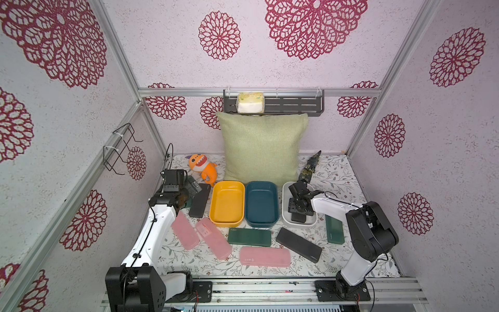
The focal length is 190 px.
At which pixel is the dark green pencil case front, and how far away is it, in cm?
(258, 237), 89.2 cm
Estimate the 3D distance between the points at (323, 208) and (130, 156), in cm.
88.0
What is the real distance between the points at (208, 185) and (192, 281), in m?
0.483
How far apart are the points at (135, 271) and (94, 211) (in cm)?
44.4
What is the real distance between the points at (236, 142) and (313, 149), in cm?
59.2
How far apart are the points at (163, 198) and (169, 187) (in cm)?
6.2
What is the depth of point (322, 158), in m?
1.224
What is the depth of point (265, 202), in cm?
101.0
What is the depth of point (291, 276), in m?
0.796
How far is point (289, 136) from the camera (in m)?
0.878
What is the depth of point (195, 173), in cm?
113.6
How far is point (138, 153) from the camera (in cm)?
99.6
